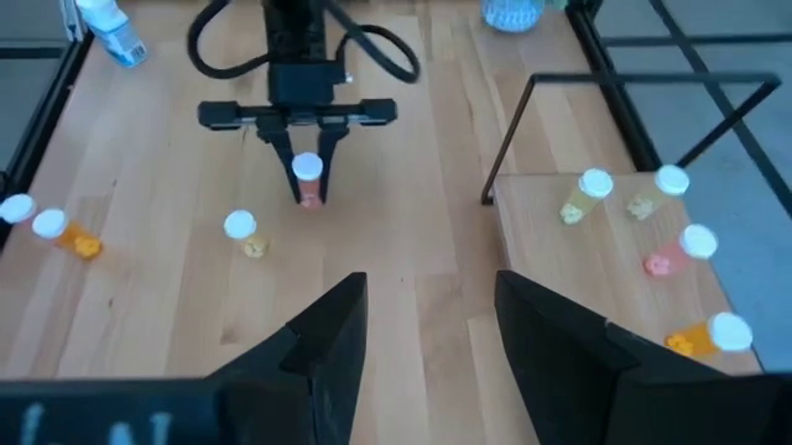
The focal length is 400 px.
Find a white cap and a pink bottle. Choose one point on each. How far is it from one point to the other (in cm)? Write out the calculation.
White cap: pixel (730, 333), depth ~ 28.6 cm
Pink bottle: pixel (694, 246), depth ~ 32.2 cm
Difference in the image plane ~ 6.0 cm
Depth difference = 32.2 - 28.6 = 3.6 cm
Straight-line distance = sqrt(difference in the image plane**2 + depth difference**2) = sqrt(6.0**2 + 3.6**2) = 7.0 cm
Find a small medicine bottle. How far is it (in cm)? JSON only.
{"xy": [53, 228], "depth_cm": 35.9}
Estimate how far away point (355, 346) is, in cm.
8.5
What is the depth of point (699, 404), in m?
0.044
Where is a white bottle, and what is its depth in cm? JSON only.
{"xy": [108, 22], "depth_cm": 49.3}
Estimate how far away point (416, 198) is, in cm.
45.7
